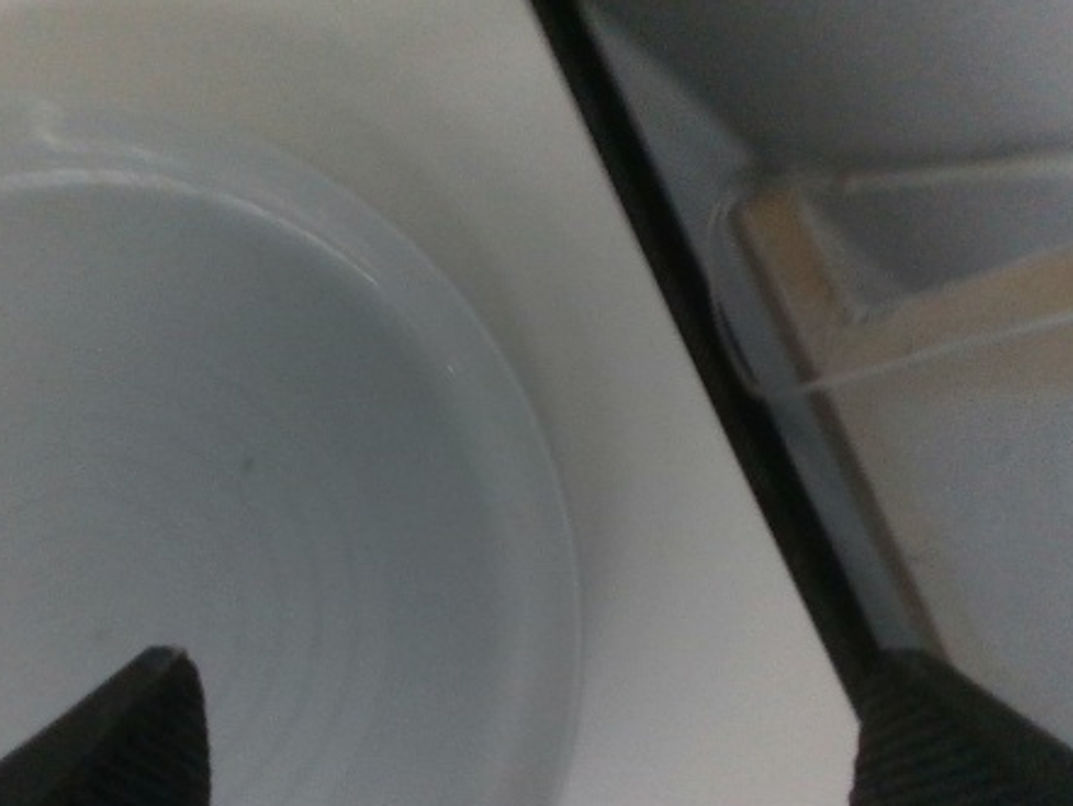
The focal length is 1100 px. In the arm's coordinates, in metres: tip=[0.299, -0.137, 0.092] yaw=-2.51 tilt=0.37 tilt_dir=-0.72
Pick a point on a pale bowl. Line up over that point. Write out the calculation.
Pale bowl: at (62, 485)
Spot straight below the gripper: (548, 606)
Gap right in the picture ≈ -0.090 m
Gap up in the picture ≈ 0.021 m
Picture right, in the arm's axes = (cos(yaw), sin(yaw)) = (cos(-2.51), sin(-2.51)) = (-0.807, -0.590)
Picture up, in the arm's axes = (-sin(yaw), cos(yaw)) = (0.590, -0.807)
Move = gap right × picture right + gap up × picture up = -0.090 × (-0.807, -0.590) + 0.021 × (0.590, -0.807) = (0.085, 0.036) m
Goal = tip + move = (0.299, -0.137) + (0.085, 0.036) = (0.384, -0.101) m
Length of the move = √(0.085² + 0.036²) = 0.092 m
Lined up already (within 0.02 m)? 0.092 ≥ 0.02, so no
